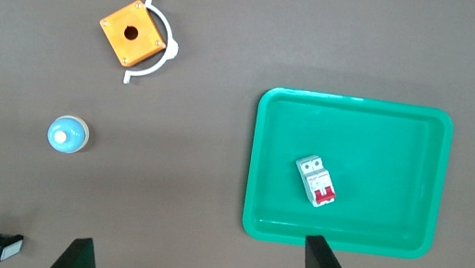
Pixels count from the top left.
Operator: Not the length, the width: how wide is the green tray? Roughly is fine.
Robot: 326 mm
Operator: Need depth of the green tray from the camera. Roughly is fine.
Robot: 622 mm
